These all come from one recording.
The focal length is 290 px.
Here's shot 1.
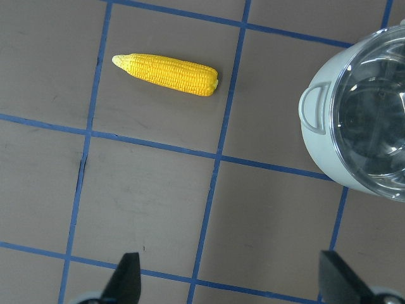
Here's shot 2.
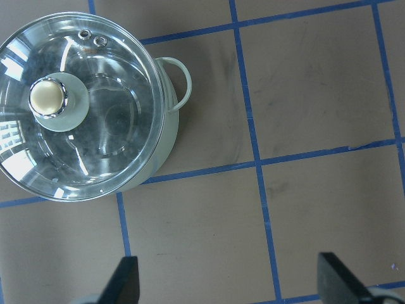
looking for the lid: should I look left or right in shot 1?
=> right
